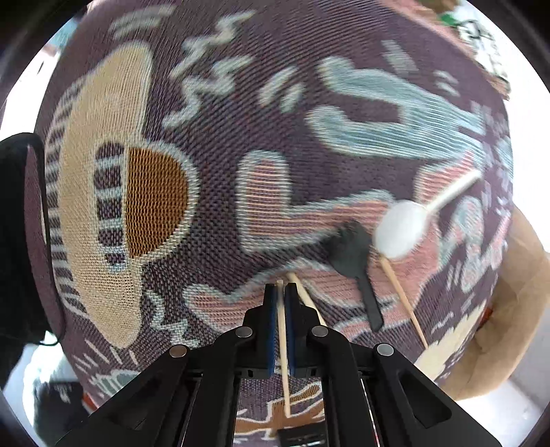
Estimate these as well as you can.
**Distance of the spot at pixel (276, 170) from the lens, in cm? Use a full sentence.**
The distance between the lens and the spot at pixel (276, 170) is 11 centimeters.

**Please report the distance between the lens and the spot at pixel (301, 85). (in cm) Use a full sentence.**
The estimated depth of the spot at pixel (301, 85) from the camera is 10 centimeters.

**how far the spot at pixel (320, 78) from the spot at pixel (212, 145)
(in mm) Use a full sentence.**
The vector from the spot at pixel (320, 78) to the spot at pixel (212, 145) has a length of 78 millimeters.

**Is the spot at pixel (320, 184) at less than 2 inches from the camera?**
No.

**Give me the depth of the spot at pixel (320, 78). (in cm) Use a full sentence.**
The z-distance from the camera to the spot at pixel (320, 78) is 10 centimeters.

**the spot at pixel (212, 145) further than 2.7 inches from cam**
Yes.

